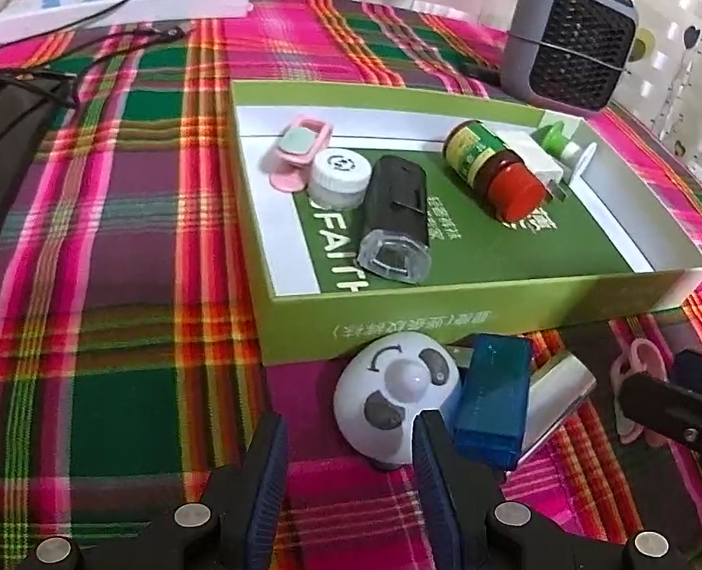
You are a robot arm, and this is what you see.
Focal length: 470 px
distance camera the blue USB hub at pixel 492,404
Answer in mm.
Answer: 138 mm
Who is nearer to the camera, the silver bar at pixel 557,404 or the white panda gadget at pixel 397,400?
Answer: The white panda gadget
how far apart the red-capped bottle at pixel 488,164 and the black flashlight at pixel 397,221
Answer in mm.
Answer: 78 mm
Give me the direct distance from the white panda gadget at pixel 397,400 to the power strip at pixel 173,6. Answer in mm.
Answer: 405 mm
